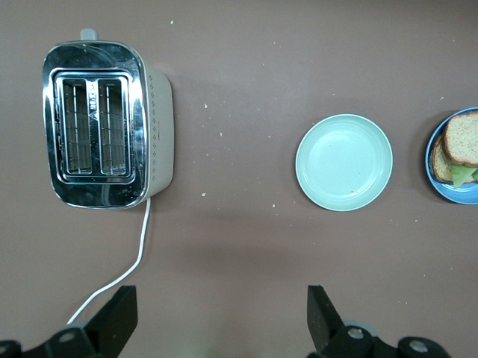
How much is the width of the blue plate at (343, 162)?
0.198 m
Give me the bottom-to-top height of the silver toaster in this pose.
0.187 m
